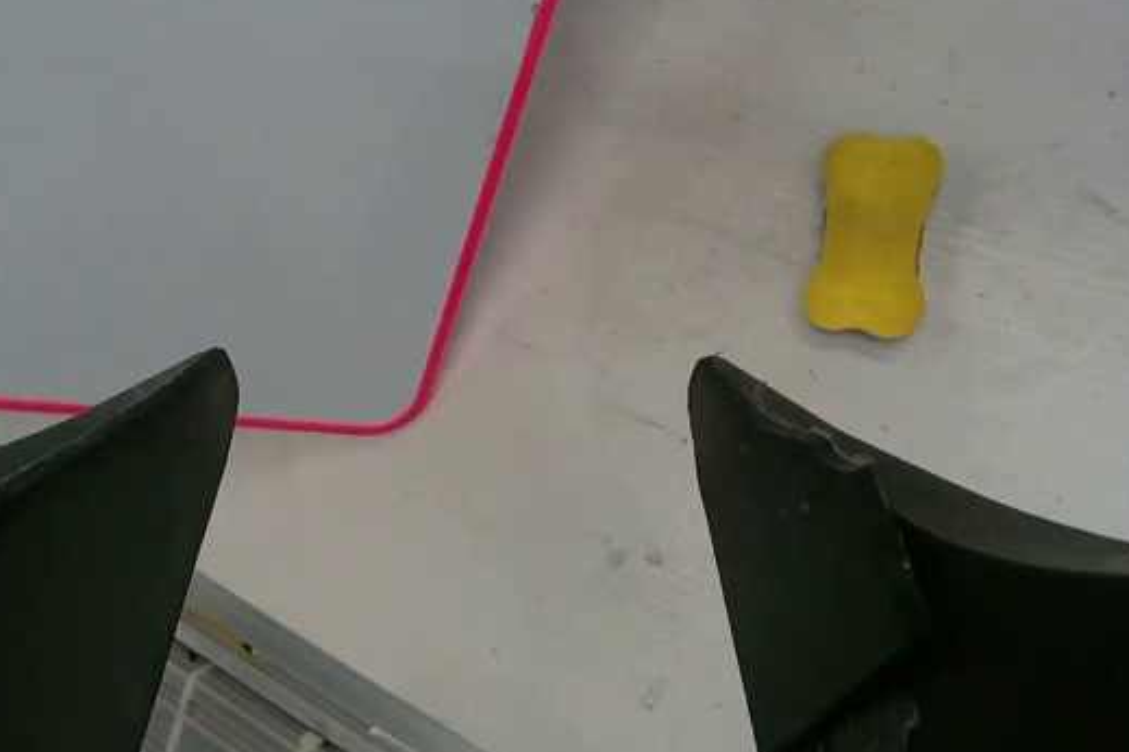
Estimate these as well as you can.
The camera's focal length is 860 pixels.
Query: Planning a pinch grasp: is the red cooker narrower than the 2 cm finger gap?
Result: Not in view
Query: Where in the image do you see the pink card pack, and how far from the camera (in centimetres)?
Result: Pink card pack not visible
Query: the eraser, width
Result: 3.3 cm
